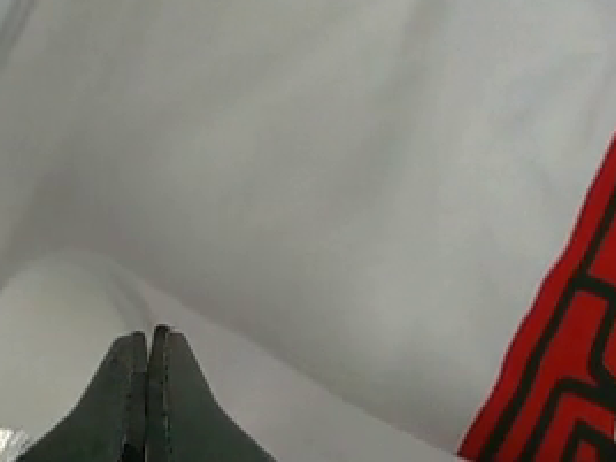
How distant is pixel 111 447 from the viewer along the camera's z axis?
0.092 metres

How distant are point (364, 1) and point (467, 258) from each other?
0.335 ft

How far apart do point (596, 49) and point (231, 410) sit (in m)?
0.189

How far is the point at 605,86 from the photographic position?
1.176 ft

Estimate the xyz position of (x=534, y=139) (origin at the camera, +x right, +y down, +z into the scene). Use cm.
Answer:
(8.1, -3.3, 34.7)

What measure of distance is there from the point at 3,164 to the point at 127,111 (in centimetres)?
4.2

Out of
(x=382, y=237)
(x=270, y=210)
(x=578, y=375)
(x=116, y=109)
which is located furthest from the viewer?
(x=578, y=375)

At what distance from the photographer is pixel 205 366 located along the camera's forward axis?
301 millimetres

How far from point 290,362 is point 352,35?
113 millimetres

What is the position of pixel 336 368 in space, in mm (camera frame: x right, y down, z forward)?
(9, 49, 326)

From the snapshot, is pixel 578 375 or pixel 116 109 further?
pixel 578 375

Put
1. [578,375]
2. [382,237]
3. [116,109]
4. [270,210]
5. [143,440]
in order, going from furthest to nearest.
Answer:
[578,375], [382,237], [270,210], [116,109], [143,440]

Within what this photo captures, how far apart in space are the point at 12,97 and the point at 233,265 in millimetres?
91

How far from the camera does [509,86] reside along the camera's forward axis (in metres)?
0.338

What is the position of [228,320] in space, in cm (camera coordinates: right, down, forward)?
(-2.7, 3.0, 30.3)

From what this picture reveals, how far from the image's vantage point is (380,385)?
336mm

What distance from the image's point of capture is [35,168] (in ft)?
0.866

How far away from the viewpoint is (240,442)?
9.7 centimetres

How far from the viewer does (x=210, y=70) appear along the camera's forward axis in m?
0.284

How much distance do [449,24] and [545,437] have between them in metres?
0.170

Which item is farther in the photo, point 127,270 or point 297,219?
point 297,219

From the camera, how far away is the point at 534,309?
362 millimetres

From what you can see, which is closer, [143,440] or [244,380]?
[143,440]
